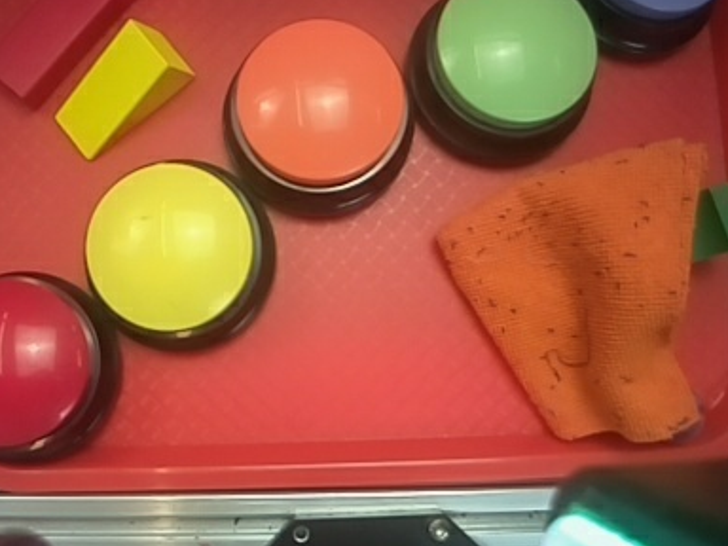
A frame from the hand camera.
**What's the straight distance from the point at column 450, row 273 over to the cloth located at column 584, row 292 (mm)? Digits only.**
62

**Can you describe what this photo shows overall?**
A red tray holds several round, domed buttons with black bases, in colours including red, yellow, orange, green and blue. A rumpled cloth lies on the right side of the tray, and there are a few coloured blocks near the edges. Below the tray is a metal rail with some dark hardware in front of it.

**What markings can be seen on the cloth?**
It is dotted with small dark specks.

**In this picture, how far from the camera is the point at column 471, row 327 (mm)? Digits only.**
299

